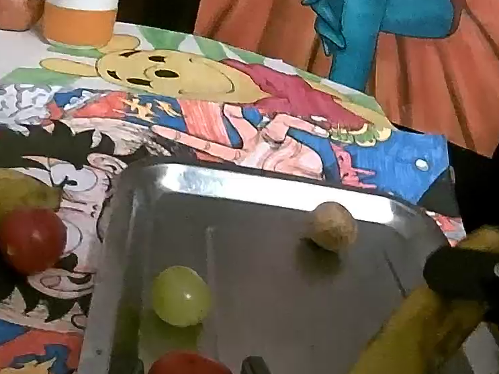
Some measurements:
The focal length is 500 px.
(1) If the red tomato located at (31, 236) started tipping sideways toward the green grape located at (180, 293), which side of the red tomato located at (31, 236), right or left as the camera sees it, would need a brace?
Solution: right
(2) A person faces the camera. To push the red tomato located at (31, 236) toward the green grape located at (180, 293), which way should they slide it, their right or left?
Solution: left
